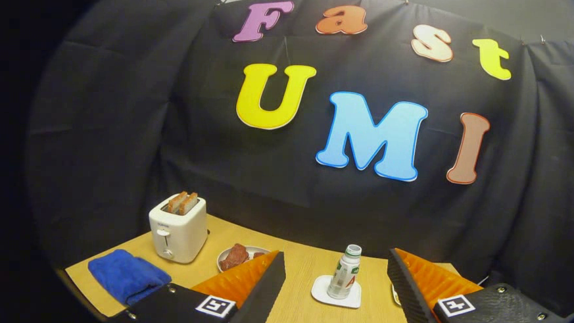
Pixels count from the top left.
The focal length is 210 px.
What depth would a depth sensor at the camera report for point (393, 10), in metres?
The camera is separated from point (393, 10) by 0.396 m.
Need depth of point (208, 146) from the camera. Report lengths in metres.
In this image, the depth of point (208, 146) is roughly 0.600 m.
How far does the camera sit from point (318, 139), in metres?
The z-distance from the camera to point (318, 139) is 0.502 m.
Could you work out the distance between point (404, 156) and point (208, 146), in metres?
Going straight from point (404, 156) to point (208, 146) covers 0.534 m.
